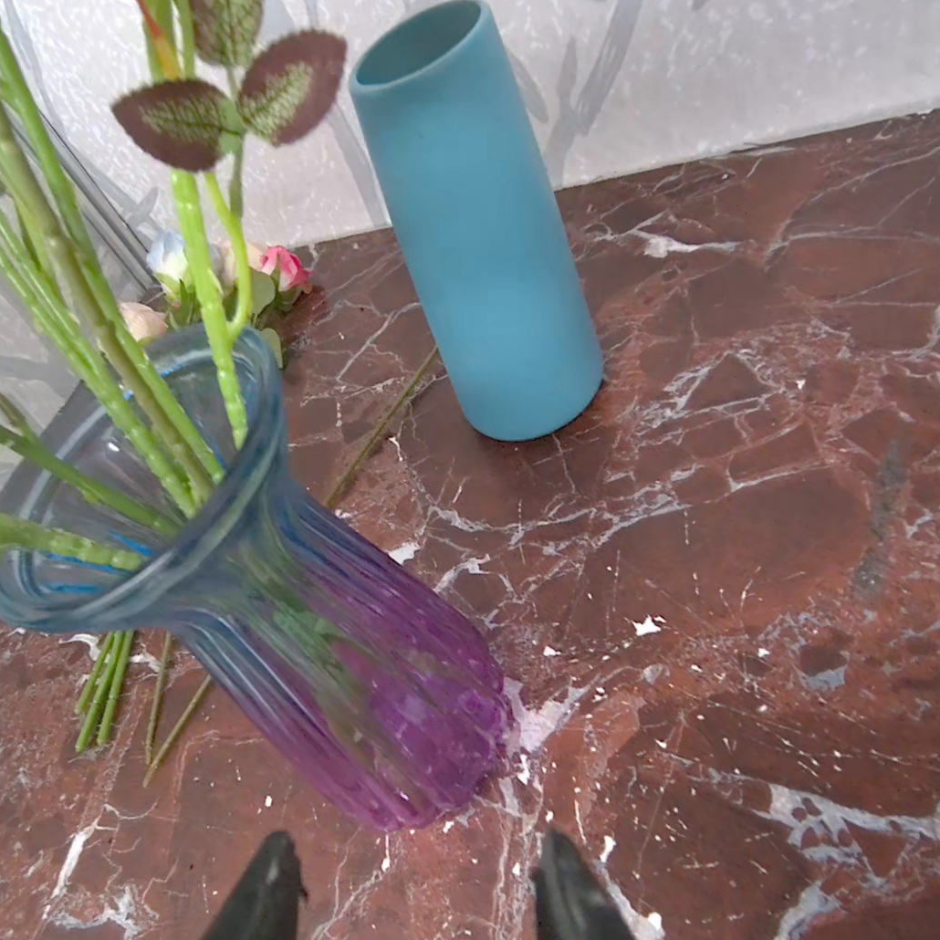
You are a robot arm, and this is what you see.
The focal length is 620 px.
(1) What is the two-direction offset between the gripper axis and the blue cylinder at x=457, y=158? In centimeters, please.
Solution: Right 2.7cm; up 9.4cm.
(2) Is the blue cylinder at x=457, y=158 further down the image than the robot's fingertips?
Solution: No.
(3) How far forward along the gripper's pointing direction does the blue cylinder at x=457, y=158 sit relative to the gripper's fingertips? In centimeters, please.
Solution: Approx. 25.8cm.
